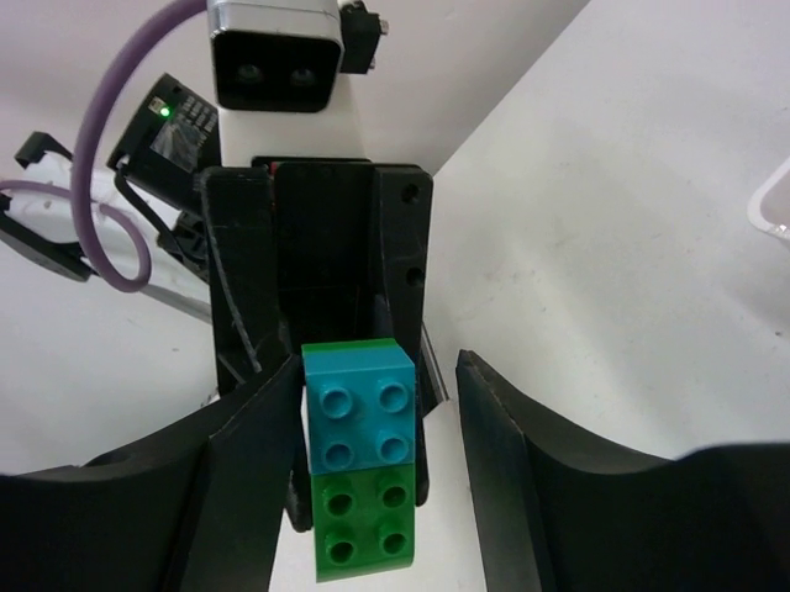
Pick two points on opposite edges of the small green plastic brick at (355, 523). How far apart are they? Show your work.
Real span: about 3.1 cm
Edges: (314, 529), (414, 516)
Span in pixels = sqrt((414 - 314)^2 + (529 - 516)^2) = 101 px
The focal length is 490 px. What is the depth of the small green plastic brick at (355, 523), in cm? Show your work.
Depth = focal length * real span / span in pixels = 490 * 3.1 / 101 = 15.0 cm
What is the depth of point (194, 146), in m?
0.237
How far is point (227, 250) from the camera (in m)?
0.171
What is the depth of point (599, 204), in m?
0.407
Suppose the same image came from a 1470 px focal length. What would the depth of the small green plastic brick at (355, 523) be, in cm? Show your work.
Depth = focal length * real span / span in pixels = 1470 * 3.1 / 101 = 45.1 cm
